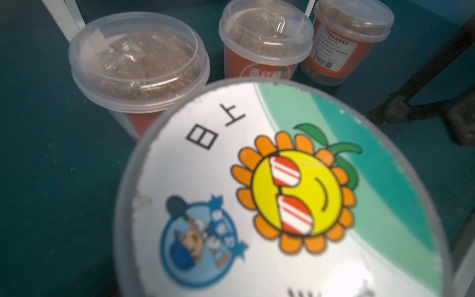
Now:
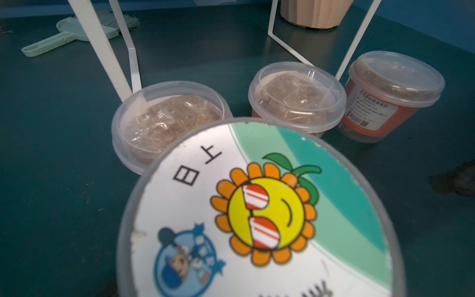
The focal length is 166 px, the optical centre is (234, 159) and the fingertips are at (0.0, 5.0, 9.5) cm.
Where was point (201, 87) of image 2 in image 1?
[170, 21]
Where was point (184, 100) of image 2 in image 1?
[150, 33]
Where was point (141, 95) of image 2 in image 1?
[98, 28]
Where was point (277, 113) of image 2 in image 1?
[251, 47]
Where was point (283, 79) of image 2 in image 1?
[253, 13]
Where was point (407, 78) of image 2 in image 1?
[365, 13]
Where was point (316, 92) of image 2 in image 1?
[287, 25]
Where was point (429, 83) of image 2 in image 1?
[382, 17]
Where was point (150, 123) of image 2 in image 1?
[116, 56]
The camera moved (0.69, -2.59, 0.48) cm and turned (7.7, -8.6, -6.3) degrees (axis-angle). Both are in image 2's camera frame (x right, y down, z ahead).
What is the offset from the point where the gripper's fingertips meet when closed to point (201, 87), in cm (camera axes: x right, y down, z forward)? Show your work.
Match in image 1: (170, 21)
Lens distortion: small
With the camera's turn undone = (170, 21) rotated by (-7.7, 8.6, 6.3) degrees = (214, 55)
Parallax in y = 55 − 87 = -32 px
Pixels from centre = 55 − 159 = -104 px
Depth = (focal length × move down − pixels from centre × move ahead) / parallax = (166 × (-2.59) − (-104) × 0.48) / (-32) = (-429.94 − (-49.92)) / (-32) = -380.02 / (-32) = 11.9 cm
Right of the camera ≈ -2.3 cm
Down from the camera ≈ -4.8 cm
Offset = (right, down, depth) − fingertips = (-2.3, -4.8, 11.9) − (0.0, 5.0, 9.5) = (-2.3, -9.8, 2.4) cm
Between the fingers? no
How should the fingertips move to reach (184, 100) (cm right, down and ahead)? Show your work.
Match in image 1: (150, 33)
Lens distortion: small, but non-square pixels can throw off triangulation
Depth by eye ≈ 12.0 cm
Right of the camera ≈ -3.6 cm
Down from the camera ≈ -4.0 cm
Offset = (right, down, depth) − fingertips = (-3.6, -4.0, 12.0) − (0.0, 5.0, 9.5) = (-3.6, -9.0, 2.5) cm
Between the fingers? no
